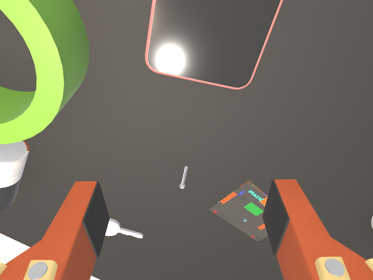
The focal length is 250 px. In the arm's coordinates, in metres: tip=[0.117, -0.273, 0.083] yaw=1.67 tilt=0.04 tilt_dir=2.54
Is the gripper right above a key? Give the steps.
Key: pixel (117, 228)
Where the gripper would land: (180, 92)
Gap right in the picture: about -0.071 m
Gap up in the picture: about -0.154 m
Picture right, in the arm's axes = (cos(yaw), sin(yaw)) = (cos(1.67), sin(1.67)) = (-0.099, 0.995)
Picture up, in the arm's axes = (-sin(yaw), cos(yaw)) = (-0.995, -0.099)
Move = gap right * picture right + gap up * picture up = -0.071 * (-0.099, 0.995) + (-0.154) * (-0.995, -0.099) = (0.160, -0.055) m
Target = tip + move = (0.117, -0.273) + (0.160, -0.055) = (0.277, -0.328) m
Distance to move = sqrt(0.160^2 + (-0.055)^2) = 0.169 m
Lined up (within 0.02 m)? 0.169 >= 0.02, so no
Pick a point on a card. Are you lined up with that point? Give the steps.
Card: pixel (244, 210)
Where the gripper would land: (180, 92)
Gap right in the picture: about 0.066 m
Gap up in the picture: about -0.134 m
Picture right, in the arm's axes = (cos(yaw), sin(yaw)) = (cos(1.67), sin(1.67)) = (-0.099, 0.995)
Picture up, in the arm's axes = (-sin(yaw), cos(yaw)) = (-0.995, -0.099)
Move = gap right * picture right + gap up * picture up = 0.066 * (-0.099, 0.995) + (-0.134) * (-0.995, -0.099) = (0.127, 0.079) m
Target = tip + move = (0.117, -0.273) + (0.127, 0.079) = (0.244, -0.194) m
Distance to move = sqrt(0.127^2 + 0.079^2) = 0.150 m
Lined up (within 0.02 m)? 0.150 >= 0.02, so no
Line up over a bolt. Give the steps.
Bolt: pixel (182, 183)
Where the gripper would land: (180, 92)
Gap right in the picture: about 0.001 m
Gap up in the picture: about -0.091 m
Picture right, in the arm's axes = (cos(yaw), sin(yaw)) = (cos(1.67), sin(1.67)) = (-0.099, 0.995)
Picture up, in the arm's axes = (-sin(yaw), cos(yaw)) = (-0.995, -0.099)
Move = gap right * picture right + gap up * picture up = 0.001 * (-0.099, 0.995) + (-0.091) * (-0.995, -0.099) = (0.090, 0.010) m
Target = tip + move = (0.117, -0.273) + (0.090, 0.010) = (0.207, -0.263) m
Distance to move = sqrt(0.090^2 + 0.010^2) = 0.091 m
Lined up before moving (within 0.02 m)? 0.091 >= 0.02, so no
